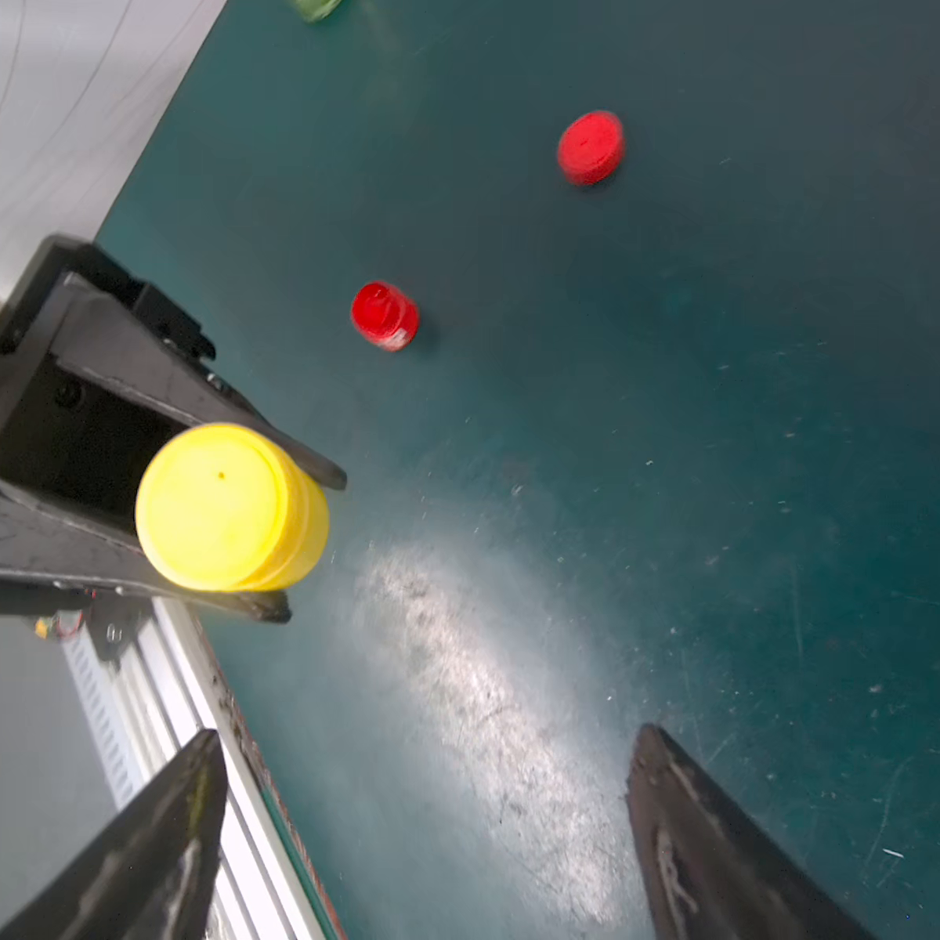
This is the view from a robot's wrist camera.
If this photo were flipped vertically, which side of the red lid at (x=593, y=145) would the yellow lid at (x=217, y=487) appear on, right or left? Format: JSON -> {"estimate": "left"}
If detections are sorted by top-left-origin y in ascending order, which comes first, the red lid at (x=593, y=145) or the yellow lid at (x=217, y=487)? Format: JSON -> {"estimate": "the red lid"}
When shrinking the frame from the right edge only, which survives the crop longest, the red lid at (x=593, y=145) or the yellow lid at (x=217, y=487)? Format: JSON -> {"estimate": "the yellow lid"}
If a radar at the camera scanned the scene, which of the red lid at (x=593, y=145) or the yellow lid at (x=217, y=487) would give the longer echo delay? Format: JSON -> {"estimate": "the red lid"}
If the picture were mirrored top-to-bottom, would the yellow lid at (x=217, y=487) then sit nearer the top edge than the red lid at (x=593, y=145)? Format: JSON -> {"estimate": "yes"}
